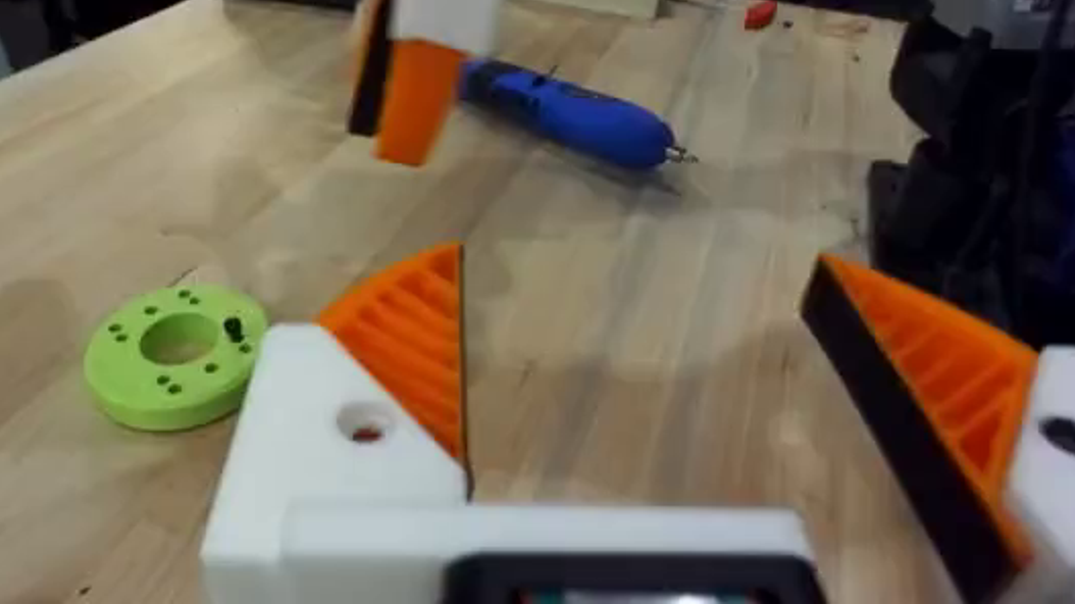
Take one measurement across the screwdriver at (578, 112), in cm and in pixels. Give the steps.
True span ≈ 4.3 cm
Endpoints: (568, 144), (586, 90)
Span in the image = sqrt((586 - 568)^2 + (144 - 90)^2) = 57 px
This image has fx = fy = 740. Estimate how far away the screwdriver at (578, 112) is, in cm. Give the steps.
Depth = focal length * true span / span in the image = 740 * 4.3 / 57 = 55.8 cm
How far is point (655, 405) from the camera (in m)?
0.38
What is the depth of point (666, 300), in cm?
44.0
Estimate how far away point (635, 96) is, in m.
0.67
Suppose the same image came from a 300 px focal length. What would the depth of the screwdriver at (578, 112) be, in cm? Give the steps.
Depth = focal length * true span / span in the image = 300 * 4.3 / 57 = 22.6 cm
